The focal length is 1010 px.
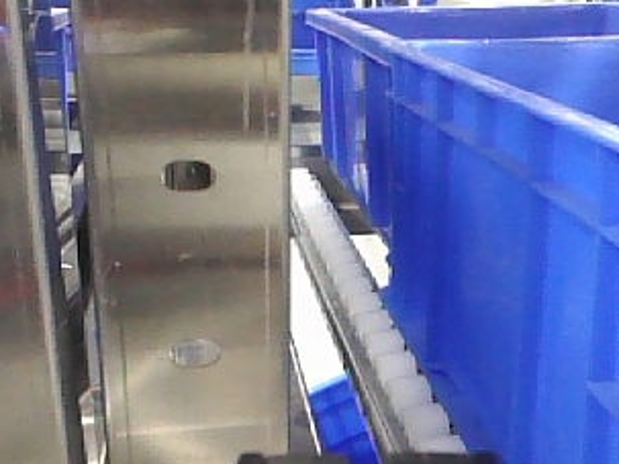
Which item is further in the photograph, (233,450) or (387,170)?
(387,170)

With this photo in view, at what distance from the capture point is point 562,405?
33.5 cm

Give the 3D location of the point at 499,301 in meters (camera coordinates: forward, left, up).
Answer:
(0.393, -0.075, -0.027)

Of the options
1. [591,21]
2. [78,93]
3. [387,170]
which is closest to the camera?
[78,93]

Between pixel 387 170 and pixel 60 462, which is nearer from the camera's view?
pixel 60 462

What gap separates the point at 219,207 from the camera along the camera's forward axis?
0.237 metres

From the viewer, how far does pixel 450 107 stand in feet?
1.455

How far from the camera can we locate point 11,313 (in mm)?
232

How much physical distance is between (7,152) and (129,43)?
0.114 ft

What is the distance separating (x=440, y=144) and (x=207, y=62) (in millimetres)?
258

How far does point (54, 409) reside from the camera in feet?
0.794

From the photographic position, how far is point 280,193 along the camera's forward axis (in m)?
0.237

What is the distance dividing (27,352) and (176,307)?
35 mm

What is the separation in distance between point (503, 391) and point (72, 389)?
0.199 metres

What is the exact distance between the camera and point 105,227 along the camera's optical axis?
23.6 centimetres

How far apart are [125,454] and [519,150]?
0.591 feet

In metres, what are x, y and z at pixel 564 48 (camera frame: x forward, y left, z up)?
(0.637, -0.162, 0.117)

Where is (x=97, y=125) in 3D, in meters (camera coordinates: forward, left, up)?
(0.227, 0.047, 0.024)

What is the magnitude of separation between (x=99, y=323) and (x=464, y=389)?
0.240 m

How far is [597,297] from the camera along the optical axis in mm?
294

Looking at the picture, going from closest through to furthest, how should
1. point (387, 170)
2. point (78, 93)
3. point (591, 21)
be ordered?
point (78, 93), point (387, 170), point (591, 21)

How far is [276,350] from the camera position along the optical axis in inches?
9.84
